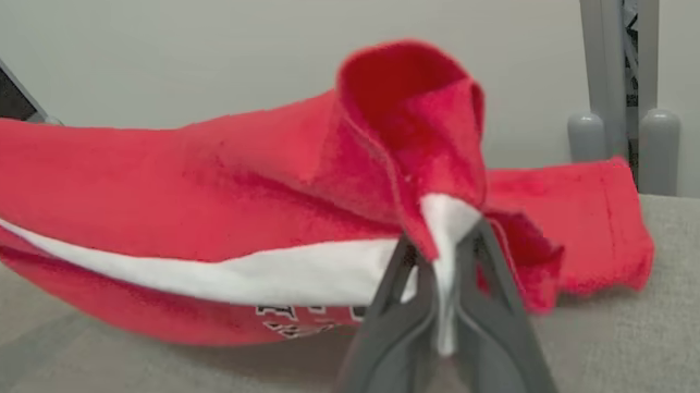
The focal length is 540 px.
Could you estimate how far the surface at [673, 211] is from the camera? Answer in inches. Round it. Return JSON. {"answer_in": 10}
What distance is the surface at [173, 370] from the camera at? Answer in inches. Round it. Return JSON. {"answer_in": 11}
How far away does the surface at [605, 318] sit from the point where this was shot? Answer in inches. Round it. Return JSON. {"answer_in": 9}
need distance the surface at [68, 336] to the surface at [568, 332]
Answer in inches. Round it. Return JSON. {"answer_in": 11}
